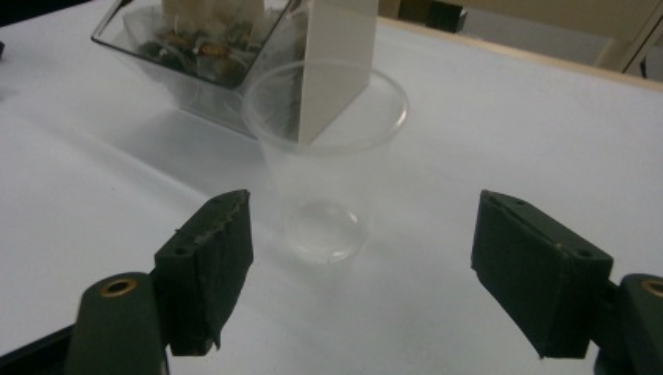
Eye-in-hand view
In camera coordinates, the spot at pixel (x=107, y=191) has a depth of 231mm.
The spot at pixel (x=637, y=105) has a depth from the camera of 320mm.
The range from the camera to the spot at pixel (x=291, y=85) is 171mm.
Measured point to point, the spot at pixel (x=637, y=105) and the spot at pixel (x=291, y=85) are 345mm apart.
Measured from the camera, the spot at pixel (x=526, y=161) is 261mm away.
Seen from the camera, the spot at pixel (x=469, y=103) lies at a depth of 314mm.
